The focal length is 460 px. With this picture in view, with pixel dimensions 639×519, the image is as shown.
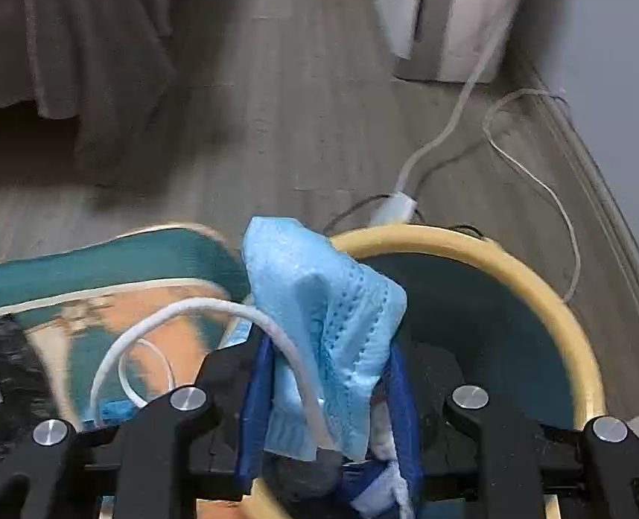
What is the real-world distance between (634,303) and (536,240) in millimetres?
191

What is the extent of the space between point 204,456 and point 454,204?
68.8 cm

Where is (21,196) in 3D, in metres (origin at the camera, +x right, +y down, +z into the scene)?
(-0.536, -0.095, 0.692)

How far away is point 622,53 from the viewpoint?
0.536m

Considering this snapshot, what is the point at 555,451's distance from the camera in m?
0.070

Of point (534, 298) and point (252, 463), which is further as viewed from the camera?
point (534, 298)

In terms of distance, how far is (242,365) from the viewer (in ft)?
0.305

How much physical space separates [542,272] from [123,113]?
2.383 feet

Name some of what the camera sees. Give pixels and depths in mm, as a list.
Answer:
- yellow-rimmed trash bin [575,337]: 292 mm
- grey wood floor [276,74]: 894 mm
- blue face mask [328,312]: 104 mm

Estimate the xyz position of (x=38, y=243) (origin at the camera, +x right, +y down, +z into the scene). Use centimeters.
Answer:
(-45.4, -1.4, 64.1)

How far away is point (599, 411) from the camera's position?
259mm

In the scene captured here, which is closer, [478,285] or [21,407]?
[21,407]

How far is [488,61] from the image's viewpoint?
840mm

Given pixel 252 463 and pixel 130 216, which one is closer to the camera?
pixel 252 463

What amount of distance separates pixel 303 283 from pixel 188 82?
90.1 cm

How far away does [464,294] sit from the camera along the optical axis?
0.356 m

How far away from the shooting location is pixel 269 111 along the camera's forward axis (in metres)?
0.825

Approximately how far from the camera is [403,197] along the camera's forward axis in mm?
617
